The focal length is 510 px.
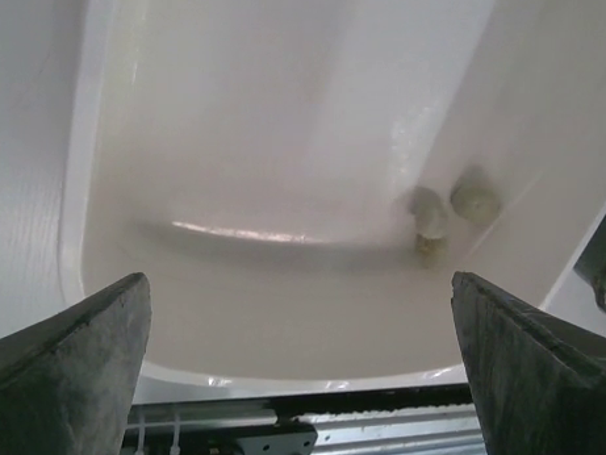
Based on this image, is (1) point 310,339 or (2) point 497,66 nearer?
(1) point 310,339

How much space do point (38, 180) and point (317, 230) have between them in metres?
0.180

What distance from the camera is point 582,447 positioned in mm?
80

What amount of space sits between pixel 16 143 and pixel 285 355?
0.190 m

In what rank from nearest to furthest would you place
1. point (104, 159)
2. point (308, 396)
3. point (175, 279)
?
1. point (104, 159)
2. point (175, 279)
3. point (308, 396)

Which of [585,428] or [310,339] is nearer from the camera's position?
[585,428]

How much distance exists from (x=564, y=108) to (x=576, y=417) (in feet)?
1.109

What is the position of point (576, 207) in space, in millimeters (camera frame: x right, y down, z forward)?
(189, -14, 350)

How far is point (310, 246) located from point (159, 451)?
20.5 cm

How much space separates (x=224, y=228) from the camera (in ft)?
1.105

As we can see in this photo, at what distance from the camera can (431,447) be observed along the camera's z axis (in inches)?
22.24

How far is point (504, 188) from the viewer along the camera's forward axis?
39.4 centimetres

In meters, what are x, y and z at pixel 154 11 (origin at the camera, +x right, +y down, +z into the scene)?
(-0.076, -0.111, 0.260)

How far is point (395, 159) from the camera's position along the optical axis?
364 millimetres

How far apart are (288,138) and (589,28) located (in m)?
0.229

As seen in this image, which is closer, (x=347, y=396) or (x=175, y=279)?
(x=175, y=279)

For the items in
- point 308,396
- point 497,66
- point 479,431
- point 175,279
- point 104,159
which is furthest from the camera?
point 479,431

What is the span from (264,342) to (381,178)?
14.3 centimetres

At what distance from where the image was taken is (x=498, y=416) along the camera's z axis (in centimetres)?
11.5

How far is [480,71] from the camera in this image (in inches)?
14.07

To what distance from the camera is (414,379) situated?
343 millimetres

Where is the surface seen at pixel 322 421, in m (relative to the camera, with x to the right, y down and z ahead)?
(0.018, 0.178, 0.471)

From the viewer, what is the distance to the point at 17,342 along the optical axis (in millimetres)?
94
